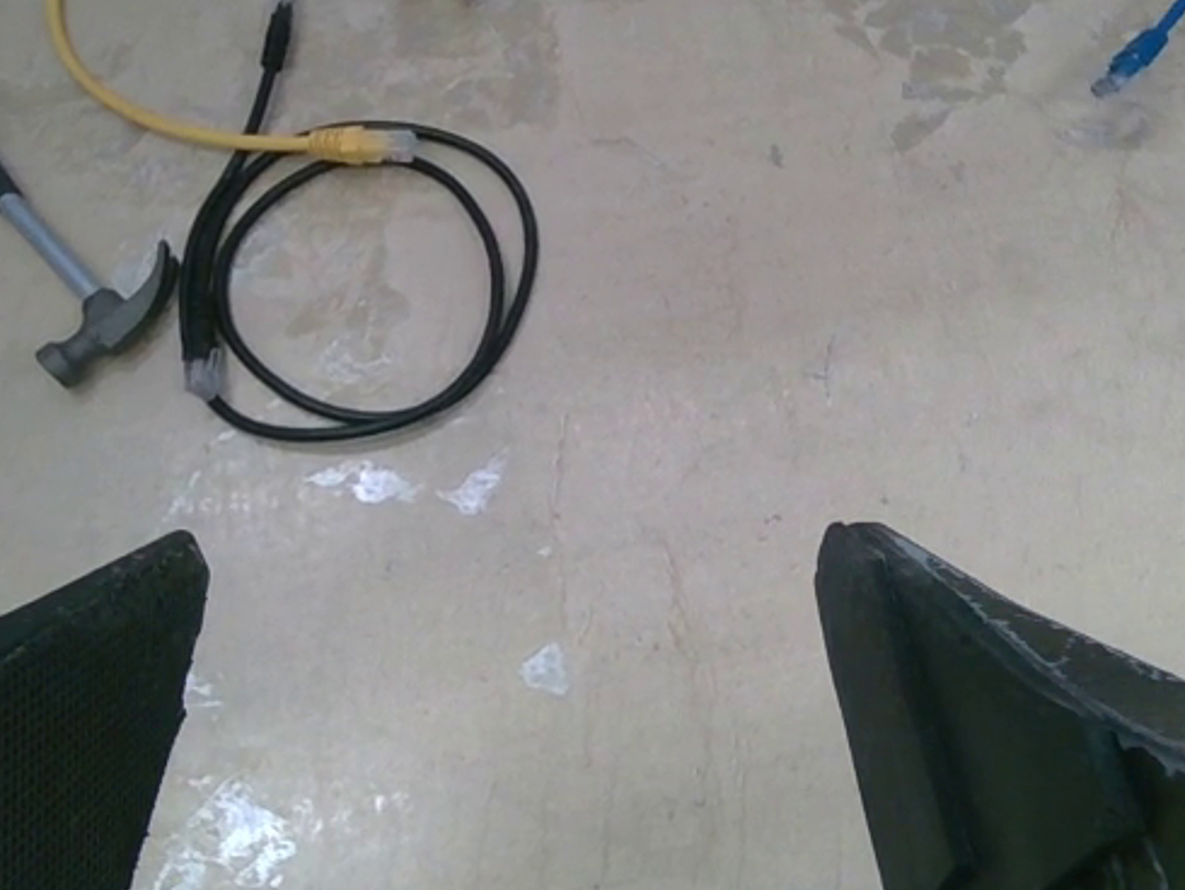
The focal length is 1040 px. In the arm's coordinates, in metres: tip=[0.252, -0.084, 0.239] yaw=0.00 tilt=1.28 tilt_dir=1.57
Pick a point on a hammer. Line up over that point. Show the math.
Hammer: at (117, 313)
Where the gripper would land: (546, 726)
Gap right in the image ≈ -0.163 m
Gap up in the image ≈ 0.144 m
Image right, in the arm's axes = (cos(yaw), sin(yaw)) = (cos(0.00), sin(0.00)) = (1.000, 0.000)
Image up, in the arm's axes = (-sin(yaw), cos(yaw)) = (0.000, 1.000)
Move = gap right × image right + gap up × image up = -0.163 × (1.000, 0.000) + 0.144 × (0.000, 1.000) = (-0.163, 0.144) m
New position = tip + move = (0.252, -0.084) + (-0.163, 0.144) = (0.089, 0.060) m
Length of the move = √((-0.163)² + 0.144²) = 0.217 m
Lined up before the move (within 0.02 m)? 0.217 ≥ 0.02, so no
